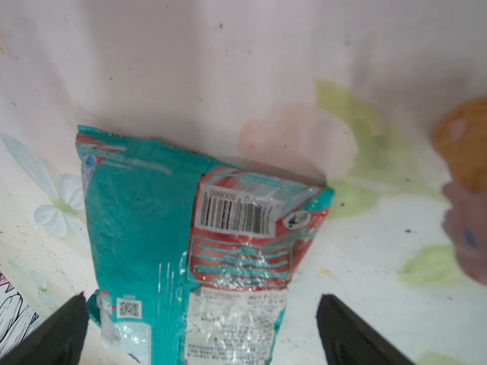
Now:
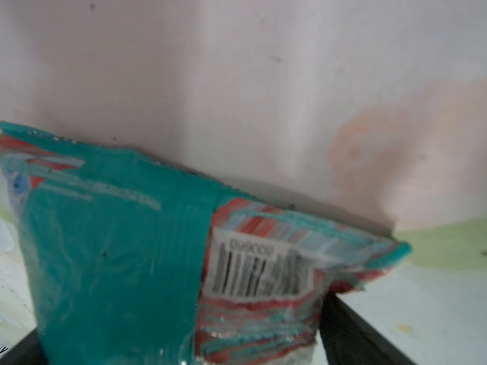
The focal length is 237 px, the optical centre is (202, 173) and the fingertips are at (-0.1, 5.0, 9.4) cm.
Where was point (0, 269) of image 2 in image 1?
[56, 253]
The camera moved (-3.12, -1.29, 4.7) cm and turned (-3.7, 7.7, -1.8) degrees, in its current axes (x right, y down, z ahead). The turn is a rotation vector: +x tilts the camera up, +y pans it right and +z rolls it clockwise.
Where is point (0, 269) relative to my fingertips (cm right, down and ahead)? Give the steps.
In image 1: (56, 253)
Lens distortion: small
With the camera's turn undone = (56, 253) rotated by (3.7, -7.7, 1.8) degrees = (9, 238)
Disparity in y = 238 - 269 = -31 px
Pixels from centre = 238 - 173 = 65 px
Depth = (focal length * move down - pixels from centre * move ahead) / disparity = (237 * (-1.29) - 65 * 4.7) / (-31) = (-305.73 - 305.5) / (-31) = -611.23 / (-31) = 19.7 cm
Right of the camera ~ -16.8 cm
Down from the camera ~ 7.4 cm
Offset = (right, down, depth) - fingertips = (-16.8, 7.4, 19.7) - (-0.1, 5.0, 9.4) = (-16.7, 2.4, 10.3) cm
Between the fingers? no
